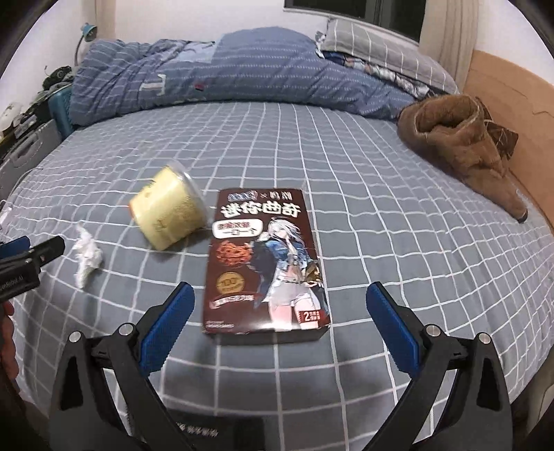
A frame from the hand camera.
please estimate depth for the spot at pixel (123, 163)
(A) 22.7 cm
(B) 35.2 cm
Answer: (B) 35.2 cm
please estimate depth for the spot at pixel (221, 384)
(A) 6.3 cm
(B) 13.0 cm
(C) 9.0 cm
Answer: (B) 13.0 cm
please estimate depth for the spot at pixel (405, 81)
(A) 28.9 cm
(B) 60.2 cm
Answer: (B) 60.2 cm
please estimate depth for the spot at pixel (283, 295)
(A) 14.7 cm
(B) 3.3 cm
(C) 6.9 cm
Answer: (A) 14.7 cm
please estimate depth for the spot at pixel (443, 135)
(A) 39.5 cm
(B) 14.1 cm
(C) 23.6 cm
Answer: (A) 39.5 cm
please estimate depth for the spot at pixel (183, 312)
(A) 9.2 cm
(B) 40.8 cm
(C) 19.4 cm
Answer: (A) 9.2 cm
